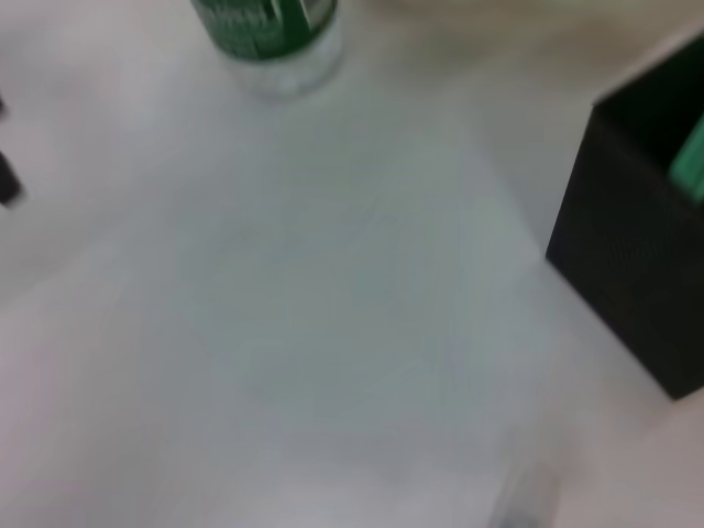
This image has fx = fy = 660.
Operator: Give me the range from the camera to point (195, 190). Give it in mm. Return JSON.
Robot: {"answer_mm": 304}
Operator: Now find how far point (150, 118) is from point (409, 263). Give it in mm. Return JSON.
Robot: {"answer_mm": 148}
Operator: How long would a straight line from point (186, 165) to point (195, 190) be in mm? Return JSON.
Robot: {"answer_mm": 15}
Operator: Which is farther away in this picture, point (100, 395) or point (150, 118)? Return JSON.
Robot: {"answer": "point (150, 118)"}
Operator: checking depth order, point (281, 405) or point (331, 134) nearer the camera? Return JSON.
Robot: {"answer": "point (281, 405)"}
